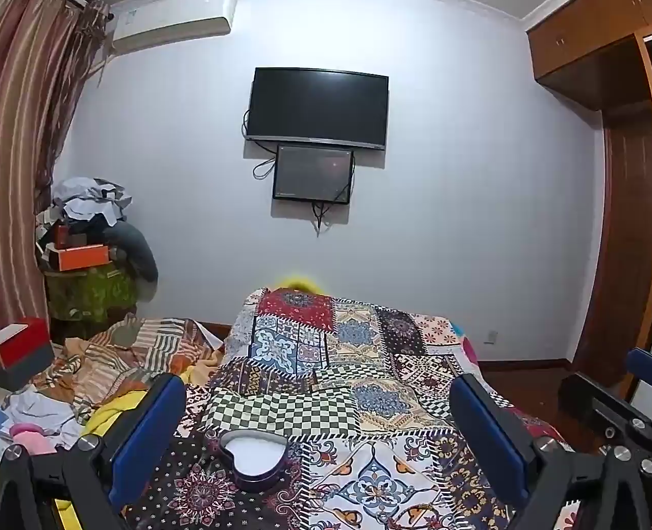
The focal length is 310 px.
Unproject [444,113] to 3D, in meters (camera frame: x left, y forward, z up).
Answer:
(-0.689, 1.579, 0.889)

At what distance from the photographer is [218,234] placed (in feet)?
5.519

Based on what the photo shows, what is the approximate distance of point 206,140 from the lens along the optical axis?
62.44 inches

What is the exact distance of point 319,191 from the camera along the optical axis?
5.183ft

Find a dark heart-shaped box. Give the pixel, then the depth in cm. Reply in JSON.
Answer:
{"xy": [255, 461], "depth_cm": 36.0}

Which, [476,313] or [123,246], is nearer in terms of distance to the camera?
[123,246]

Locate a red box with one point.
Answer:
(18,352)

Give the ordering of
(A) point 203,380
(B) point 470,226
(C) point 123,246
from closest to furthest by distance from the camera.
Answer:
(A) point 203,380 → (C) point 123,246 → (B) point 470,226

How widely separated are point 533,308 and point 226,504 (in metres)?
2.157

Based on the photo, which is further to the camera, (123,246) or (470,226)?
(470,226)

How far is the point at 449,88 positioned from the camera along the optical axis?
1551mm

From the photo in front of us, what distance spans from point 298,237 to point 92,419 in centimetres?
138.8

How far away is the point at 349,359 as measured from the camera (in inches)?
31.93

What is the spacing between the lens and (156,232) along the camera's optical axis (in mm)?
1662

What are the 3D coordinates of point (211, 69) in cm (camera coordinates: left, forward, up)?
(66.1, 150.9, 117.4)

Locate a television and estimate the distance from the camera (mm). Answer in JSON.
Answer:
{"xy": [316, 106], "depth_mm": 1508}

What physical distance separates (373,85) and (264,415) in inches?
64.41

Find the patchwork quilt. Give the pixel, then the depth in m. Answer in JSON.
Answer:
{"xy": [367, 408], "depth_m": 0.520}

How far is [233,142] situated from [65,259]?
42.68 inches

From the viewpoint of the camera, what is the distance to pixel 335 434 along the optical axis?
43.3 centimetres

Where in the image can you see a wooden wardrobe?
[633, 214]

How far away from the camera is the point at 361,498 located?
32.7cm
